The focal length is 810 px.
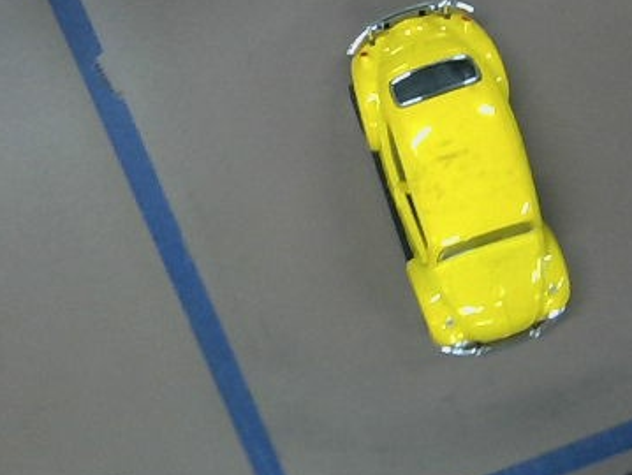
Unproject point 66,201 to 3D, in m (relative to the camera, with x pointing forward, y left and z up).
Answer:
(0.277, 0.085, 0.012)

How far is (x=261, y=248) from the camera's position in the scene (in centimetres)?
27.9

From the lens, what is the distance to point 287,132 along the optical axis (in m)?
0.272

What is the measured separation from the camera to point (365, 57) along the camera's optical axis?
254mm

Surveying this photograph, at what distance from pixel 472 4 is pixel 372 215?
78mm

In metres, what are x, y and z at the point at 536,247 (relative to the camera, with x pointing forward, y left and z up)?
(0.252, -0.068, -0.003)

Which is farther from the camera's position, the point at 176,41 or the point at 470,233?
the point at 176,41

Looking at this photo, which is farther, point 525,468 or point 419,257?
point 525,468

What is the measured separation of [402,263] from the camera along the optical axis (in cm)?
28.0

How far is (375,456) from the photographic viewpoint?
292mm

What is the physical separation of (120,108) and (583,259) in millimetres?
165

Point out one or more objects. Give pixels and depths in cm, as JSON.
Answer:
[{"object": "car", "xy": [462, 204], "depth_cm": 24.3}]

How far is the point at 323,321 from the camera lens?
0.931ft

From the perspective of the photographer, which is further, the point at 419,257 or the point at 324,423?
the point at 324,423

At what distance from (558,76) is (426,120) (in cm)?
5.8

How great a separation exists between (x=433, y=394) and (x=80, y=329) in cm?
12.5

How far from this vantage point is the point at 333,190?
0.276 meters

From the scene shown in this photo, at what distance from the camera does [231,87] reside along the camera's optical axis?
10.62 inches
